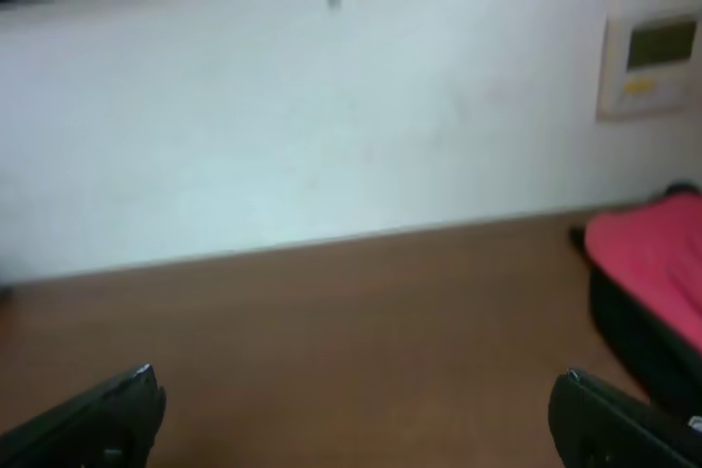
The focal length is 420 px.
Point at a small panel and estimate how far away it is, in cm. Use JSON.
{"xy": [651, 59], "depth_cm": 54.9}
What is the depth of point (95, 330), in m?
0.55
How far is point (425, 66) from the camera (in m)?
0.56
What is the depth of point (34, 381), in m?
0.47
